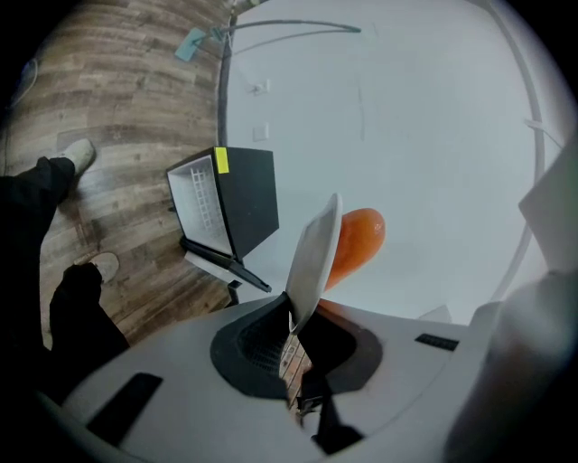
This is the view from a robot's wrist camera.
Comparing the carrot at pixel (357, 240) with the fridge at pixel (237, 194), the nearer to the camera is the carrot.
From the lens, the surface at (175, 297) is about 64.5 cm away.
The depth of the surface at (404, 257) is 57.1 cm.
When the surface at (182, 316) and the plate at pixel (316, 254) are compared by camera distance, the farther is the surface at (182, 316).
Of the two, the surface at (319, 224) and the surface at (180, 274), the farther is the surface at (180, 274).
The depth of the surface at (280, 251) is 84.8 cm.
From the lens, the surface at (411, 212) is about 49.4 cm away.
